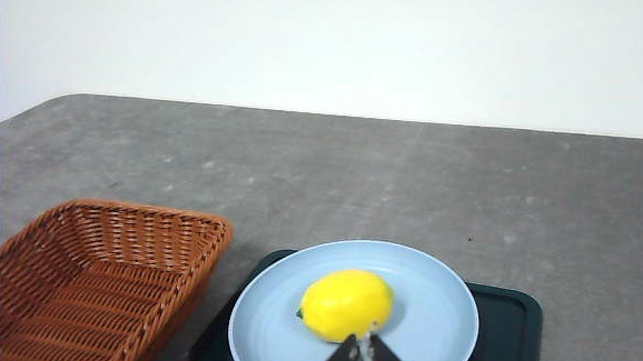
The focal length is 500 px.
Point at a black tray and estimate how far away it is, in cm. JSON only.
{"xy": [504, 352], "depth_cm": 39.8}
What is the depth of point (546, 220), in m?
0.548
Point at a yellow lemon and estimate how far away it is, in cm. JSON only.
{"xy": [345, 302], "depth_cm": 37.7}
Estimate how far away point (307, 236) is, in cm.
54.5
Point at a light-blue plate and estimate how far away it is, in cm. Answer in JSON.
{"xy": [443, 307], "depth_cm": 42.5}
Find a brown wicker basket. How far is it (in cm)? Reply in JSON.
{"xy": [97, 284], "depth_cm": 47.6}
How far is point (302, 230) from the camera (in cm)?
55.3
